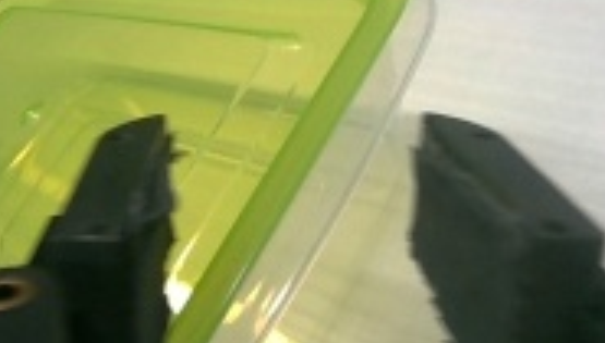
Can you tell how far pixel (482, 338) is from the camera?
8.6 centimetres
What is the distance between the camera and pixel (446, 174)?
9.2 centimetres
How far does pixel (112, 292) lie from the point of view of this shot?
7.5 centimetres
Say the depth of pixel (541, 220).
7.7 centimetres
Please report the distance between the lens and pixel (436, 249).
9.8 centimetres
